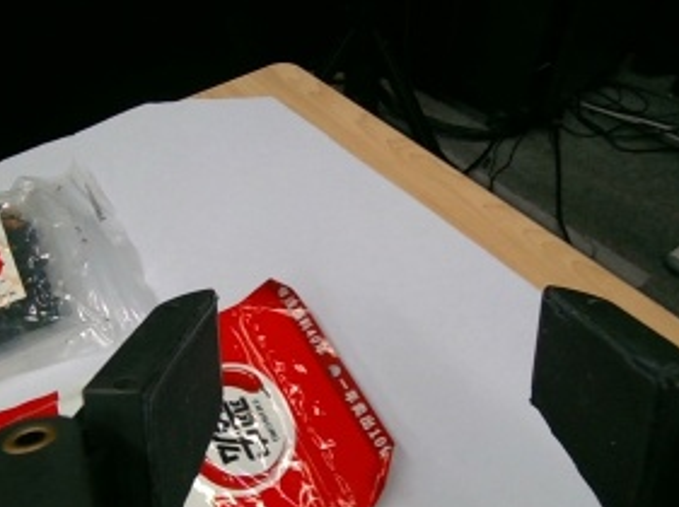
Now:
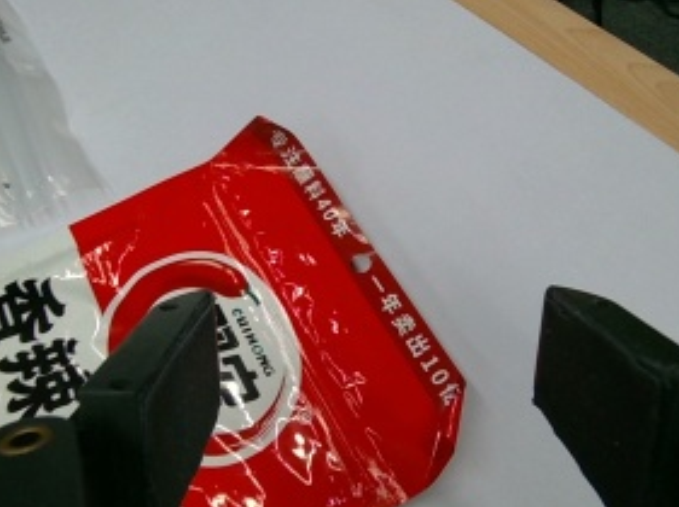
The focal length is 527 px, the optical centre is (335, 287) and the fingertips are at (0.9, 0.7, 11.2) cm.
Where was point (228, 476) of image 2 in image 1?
[247, 503]
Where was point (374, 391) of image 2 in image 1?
[340, 450]
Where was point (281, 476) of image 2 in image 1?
[281, 503]
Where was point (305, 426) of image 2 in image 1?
[297, 472]
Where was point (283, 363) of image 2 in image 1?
[284, 433]
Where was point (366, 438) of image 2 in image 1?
[334, 480]
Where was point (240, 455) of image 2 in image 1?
[255, 490]
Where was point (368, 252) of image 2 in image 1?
[338, 364]
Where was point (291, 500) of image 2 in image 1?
out of view
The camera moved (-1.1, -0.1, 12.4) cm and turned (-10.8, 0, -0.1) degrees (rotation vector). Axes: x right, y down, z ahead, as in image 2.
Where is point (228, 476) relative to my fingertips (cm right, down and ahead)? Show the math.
Same point in image 1: (247, 503)
Lens distortion: small
Without the rotation = (247, 503) rotated by (10.8, 0, 0.1) degrees = (252, 394)
Shift in y = 394 - 476 = -82 px
Pixels from centre = 394 - 287 = 107 px
Depth = (focal length × move down - pixels from centre × move ahead) / shift = (527 × (-0.1) - 107 × 12.4) / (-82) = (-52.7 - 1326.8) / (-82) = -1379.5 / (-82) = 16.8 cm
Right of the camera = (x - centre x) × depth / focal length = (228 - 335) × 16.8 / 527 = -3.4 cm
Down from the camera = (y - centre y) × depth / focal length = (476 - 287) × 16.8 / 527 = 6.0 cm
From the fingertips = (right, down, depth) - fingertips = (-3.4, 6.0, 16.8) - (0.9, 0.7, 11.2) = (-4.3, 5.3, 5.6) cm
Between the fingers? no
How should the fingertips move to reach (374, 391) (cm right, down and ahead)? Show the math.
Same point in image 1: (340, 450)
Lens distortion: small
Without the rotation = (340, 450) rotated by (10.8, 0, 0.1) degrees = (340, 346)
Shift in y = 346 - 391 = -45 px
Pixels from centre = 346 - 287 = 59 px
Depth = (focal length × move down - pixels from centre × move ahead) / shift = (527 × (-0.1) - 59 × 12.4) / (-45) = (-52.7 - 731.6) / (-45) = -784.3 / (-45) = 17.4 cm
Right of the camera = (x - centre x) × depth / focal length = (374 - 335) × 17.4 / 527 = 1.3 cm
Down from the camera = (y - centre y) × depth / focal length = (391 - 287) × 17.4 / 527 = 3.4 cm
From the fingertips = (right, down, depth) - fingertips = (1.3, 3.4, 17.4) - (0.9, 0.7, 11.2) = (0.4, 2.7, 6.2) cm
Between the fingers? no
